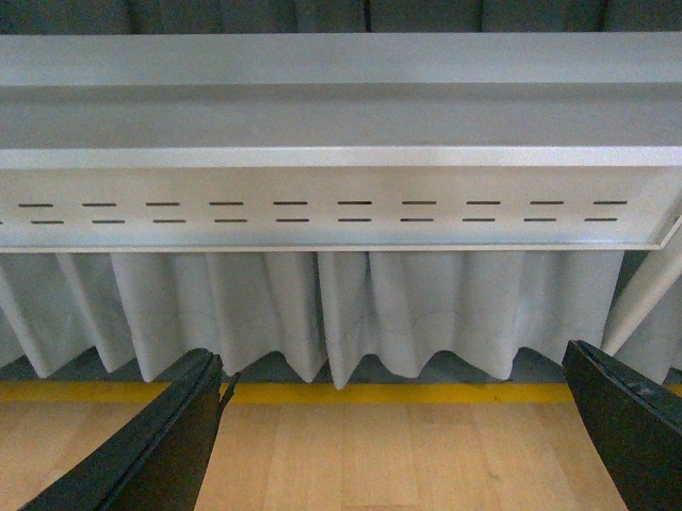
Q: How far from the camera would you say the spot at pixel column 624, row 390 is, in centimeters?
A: ~7.9 centimeters
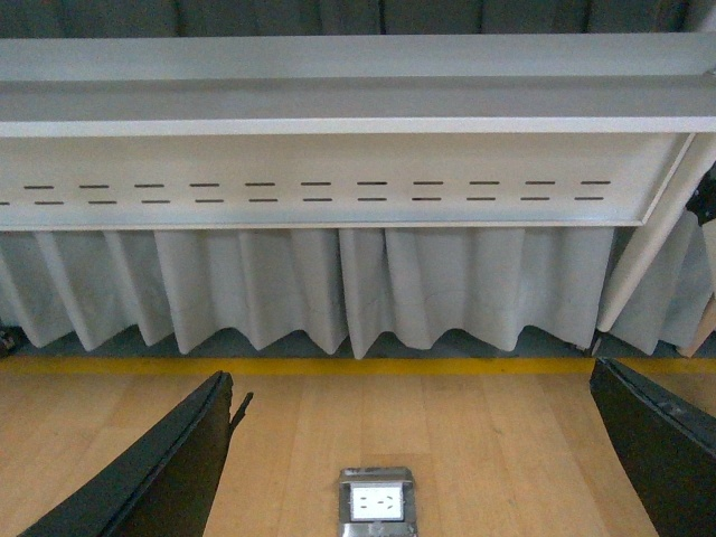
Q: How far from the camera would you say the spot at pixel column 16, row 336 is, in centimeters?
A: ~100.4 centimeters
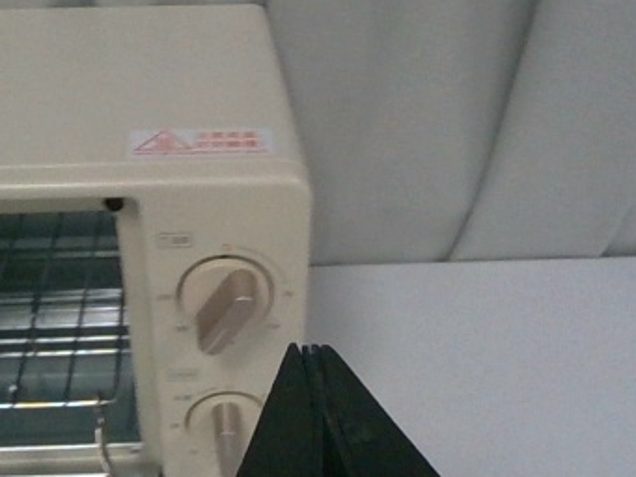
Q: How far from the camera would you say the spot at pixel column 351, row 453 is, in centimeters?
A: ~7.9 centimeters
